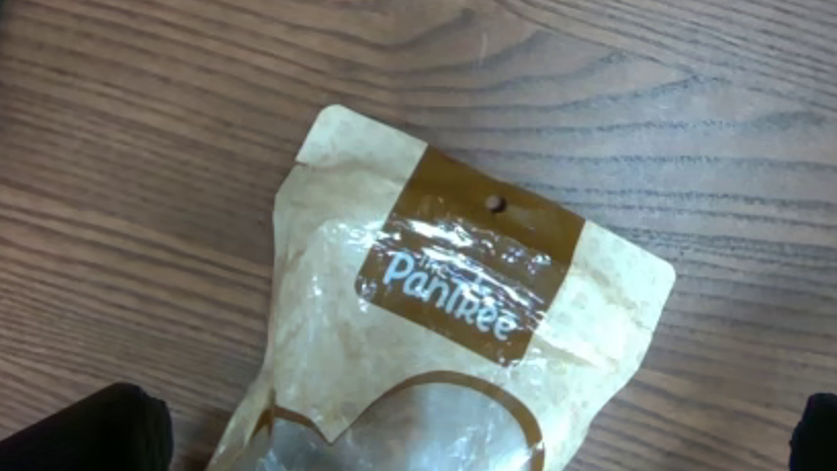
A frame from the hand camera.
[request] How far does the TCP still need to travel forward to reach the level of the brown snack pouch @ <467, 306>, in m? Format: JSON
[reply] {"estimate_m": 0.135}
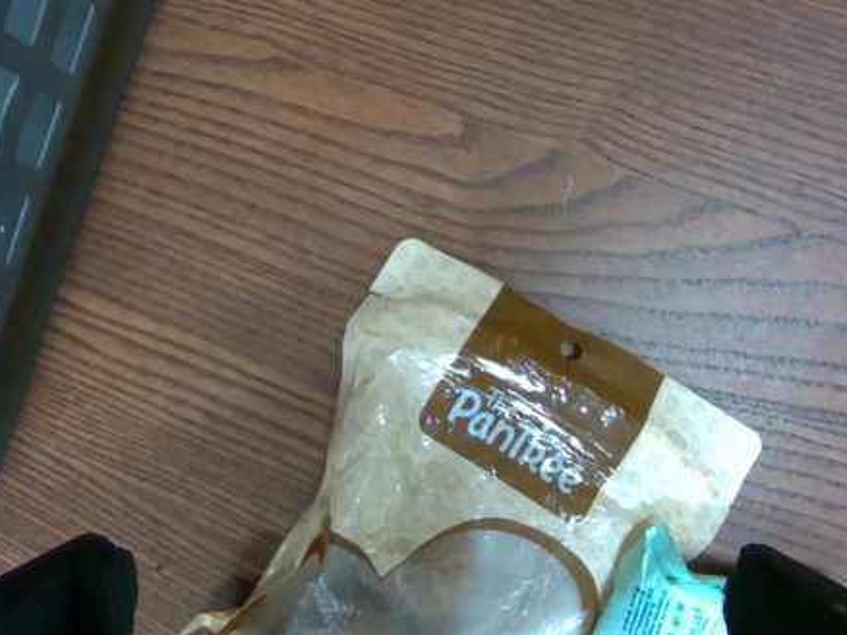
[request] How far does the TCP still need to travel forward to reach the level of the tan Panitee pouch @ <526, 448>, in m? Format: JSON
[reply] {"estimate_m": 0.114}
